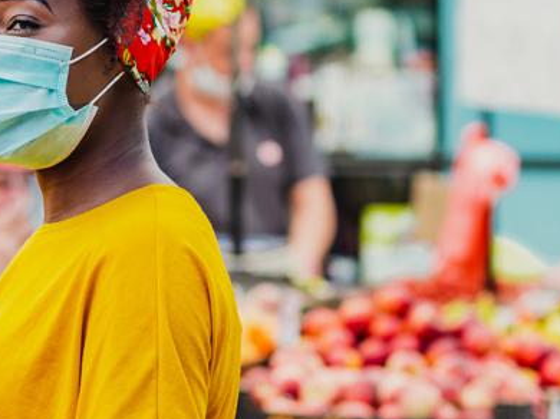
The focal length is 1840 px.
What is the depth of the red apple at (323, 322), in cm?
490.2
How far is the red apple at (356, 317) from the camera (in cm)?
487.1
